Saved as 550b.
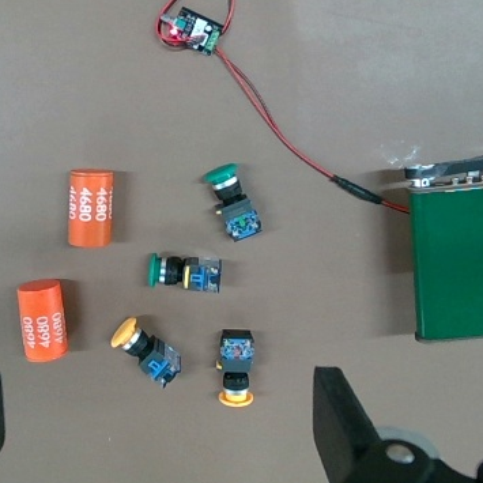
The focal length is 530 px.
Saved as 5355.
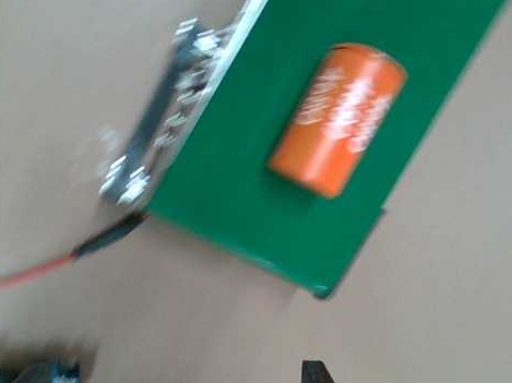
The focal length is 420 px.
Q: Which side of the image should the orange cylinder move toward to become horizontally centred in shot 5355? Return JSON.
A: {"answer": "left"}
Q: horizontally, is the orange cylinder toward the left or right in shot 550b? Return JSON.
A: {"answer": "left"}
